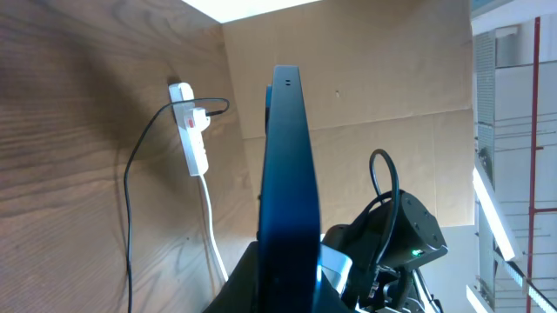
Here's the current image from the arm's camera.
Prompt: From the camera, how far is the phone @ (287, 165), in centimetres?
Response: About 7.4cm

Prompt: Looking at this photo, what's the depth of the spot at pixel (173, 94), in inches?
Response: About 23.3in

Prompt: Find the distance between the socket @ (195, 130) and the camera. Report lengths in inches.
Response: About 24.7in

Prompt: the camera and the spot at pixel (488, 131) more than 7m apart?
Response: No

